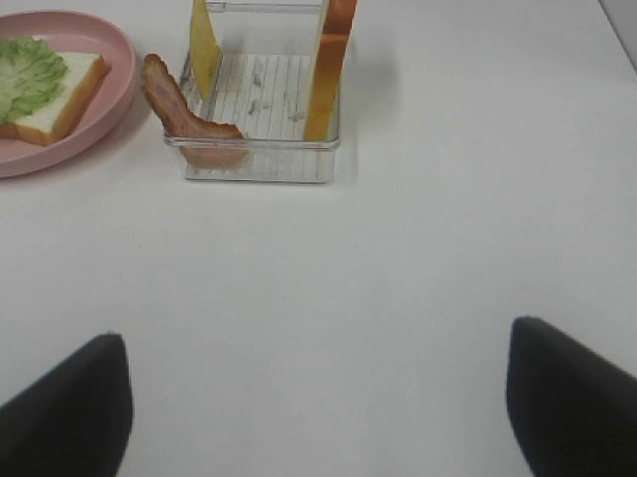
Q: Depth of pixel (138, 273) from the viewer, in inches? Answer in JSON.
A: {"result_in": 16.6}
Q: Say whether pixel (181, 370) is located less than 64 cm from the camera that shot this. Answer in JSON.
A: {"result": true}
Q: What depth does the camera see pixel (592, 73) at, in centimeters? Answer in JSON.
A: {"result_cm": 56.2}
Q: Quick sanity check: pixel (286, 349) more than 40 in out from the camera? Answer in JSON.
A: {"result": false}
